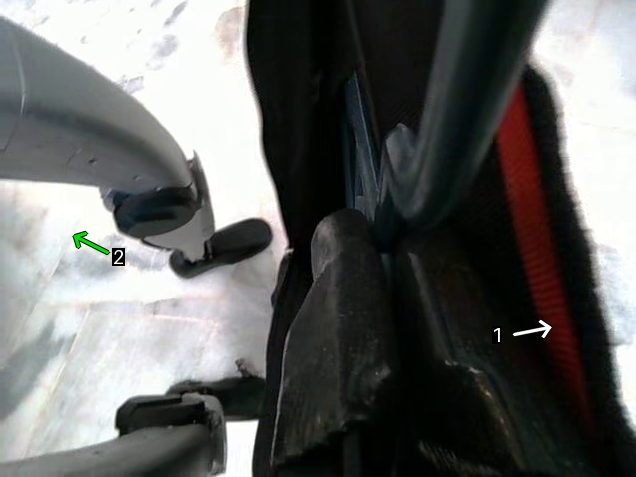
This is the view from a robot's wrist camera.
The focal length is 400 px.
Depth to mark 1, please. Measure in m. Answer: about 0.064 m
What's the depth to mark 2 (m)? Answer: about 0.810 m
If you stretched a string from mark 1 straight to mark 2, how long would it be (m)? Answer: about 0.918 m
